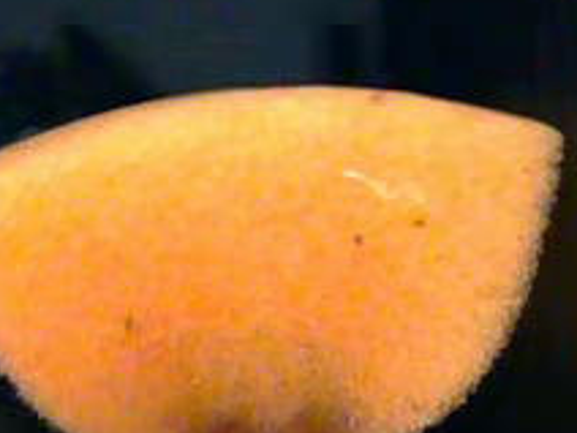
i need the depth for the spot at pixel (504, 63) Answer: 0.113 m
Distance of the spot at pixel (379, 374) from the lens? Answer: 0.090 m
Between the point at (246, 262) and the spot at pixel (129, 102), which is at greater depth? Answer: the spot at pixel (129, 102)
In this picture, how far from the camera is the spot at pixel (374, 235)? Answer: 0.089 m
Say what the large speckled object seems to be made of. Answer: It's hard to be sure, but its mottled surface and fuzzy edge suggest something soft.
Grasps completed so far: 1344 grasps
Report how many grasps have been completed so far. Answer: 1344 grasps have been completed so far.
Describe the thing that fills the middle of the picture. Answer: a rounded orange object with dark specks
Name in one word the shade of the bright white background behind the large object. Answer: Black
